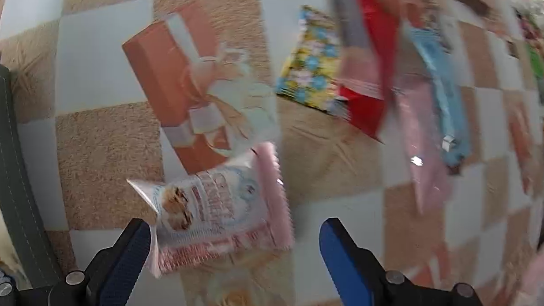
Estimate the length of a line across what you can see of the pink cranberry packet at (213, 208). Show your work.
True size ≈ 6.3 cm
Endpoints: (156, 221), (285, 193)
Size in pixels = sqrt((285 - 156)^2 + (221 - 193)^2) = 132 px
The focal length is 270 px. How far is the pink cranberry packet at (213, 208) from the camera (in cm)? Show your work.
Distance from the camera = focal length * true size / size in pixels = 270 * 6.3 / 132 = 12.9 cm
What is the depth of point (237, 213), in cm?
12.3
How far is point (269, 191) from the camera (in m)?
0.131
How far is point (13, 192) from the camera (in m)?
0.107
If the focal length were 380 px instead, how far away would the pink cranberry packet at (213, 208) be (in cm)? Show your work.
Distance from the camera = focal length * true size / size in pixels = 380 * 6.3 / 132 = 18.1 cm
